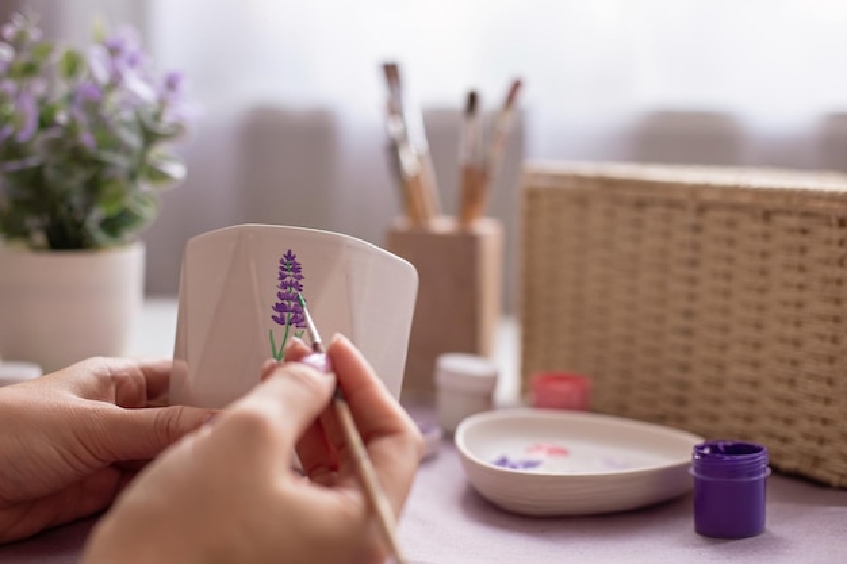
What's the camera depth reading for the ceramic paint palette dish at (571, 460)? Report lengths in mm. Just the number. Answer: 807
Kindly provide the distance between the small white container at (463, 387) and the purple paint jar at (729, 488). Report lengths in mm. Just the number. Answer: 193
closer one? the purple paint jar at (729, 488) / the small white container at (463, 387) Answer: purple paint jar
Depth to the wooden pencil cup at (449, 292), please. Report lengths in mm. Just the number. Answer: 953
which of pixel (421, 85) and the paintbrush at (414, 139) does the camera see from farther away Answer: pixel (421, 85)
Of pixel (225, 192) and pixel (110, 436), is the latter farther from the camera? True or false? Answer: False
